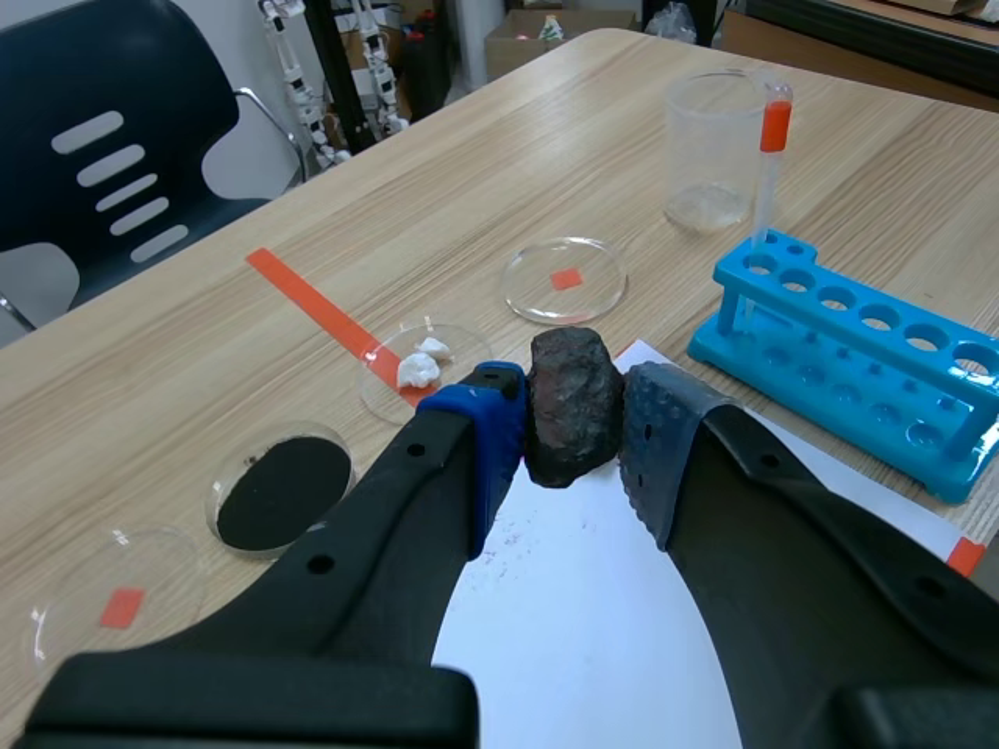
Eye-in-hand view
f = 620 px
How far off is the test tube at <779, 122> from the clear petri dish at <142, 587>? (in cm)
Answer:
Straight line: 40.8 centimeters.
